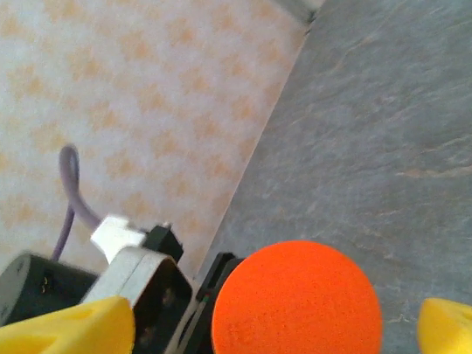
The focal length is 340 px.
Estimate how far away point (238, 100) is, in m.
0.76
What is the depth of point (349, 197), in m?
0.47
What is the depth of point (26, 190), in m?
0.60
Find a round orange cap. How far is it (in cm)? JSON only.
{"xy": [297, 315], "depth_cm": 9.8}
